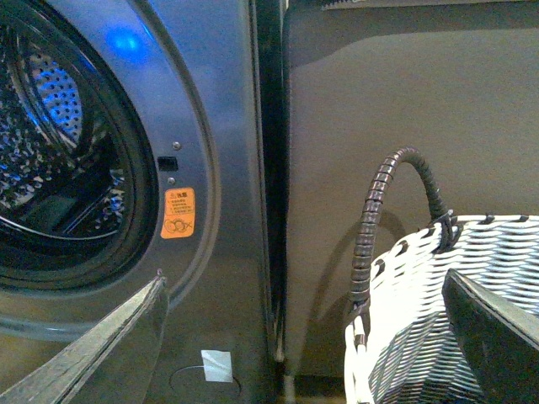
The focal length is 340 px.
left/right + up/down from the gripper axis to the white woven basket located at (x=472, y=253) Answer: right: 18.9 cm, down: 13.4 cm
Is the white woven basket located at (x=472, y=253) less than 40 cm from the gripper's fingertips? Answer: yes
